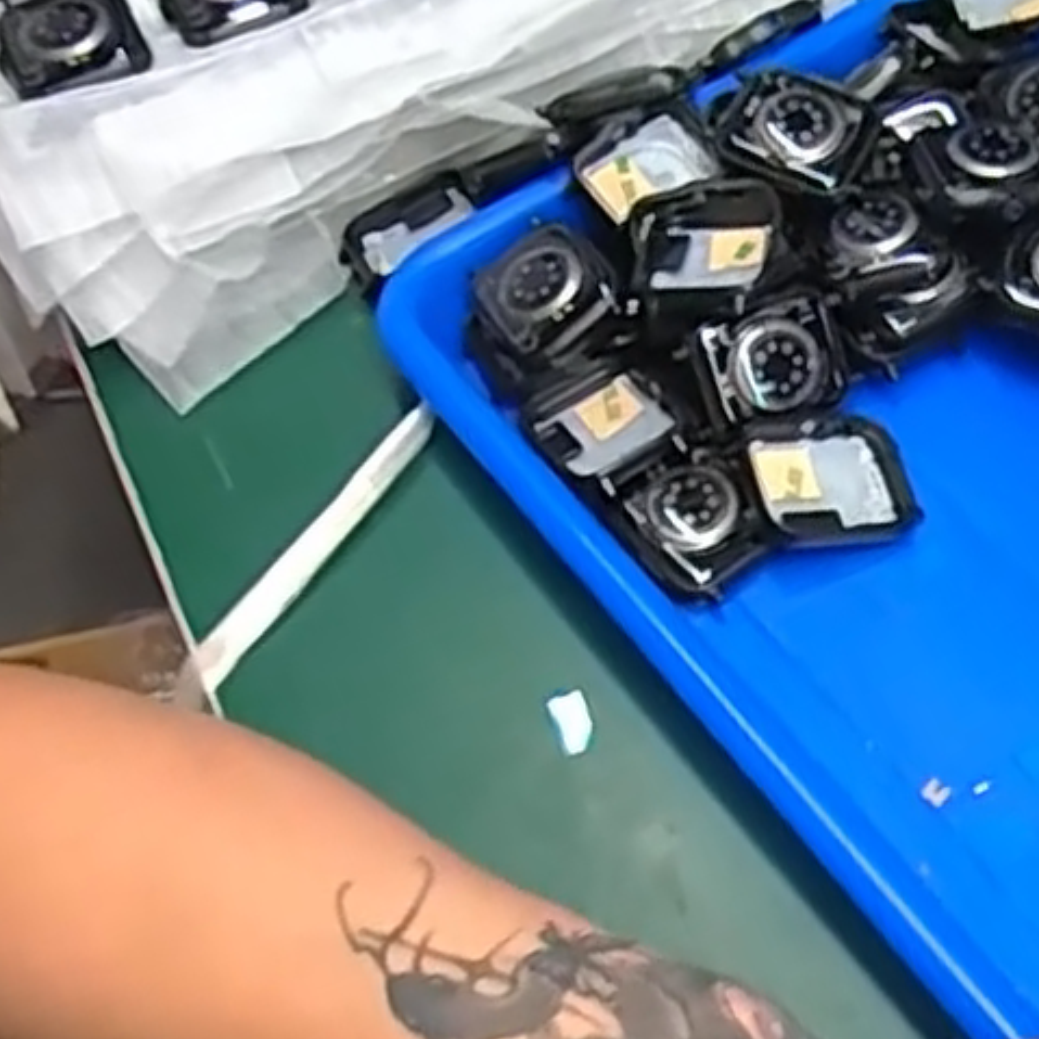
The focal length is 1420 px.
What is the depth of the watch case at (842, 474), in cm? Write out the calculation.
Endpoints: (751, 483), (909, 484)
Real size ≈ 4.2 cm
Size in the image = √((909 − 751)² + (484 − 483)²) = 158 px
Distance = focal length × real size ÷ size in the image = 1420 × 4.2 ÷ 158 = 37.7 cm
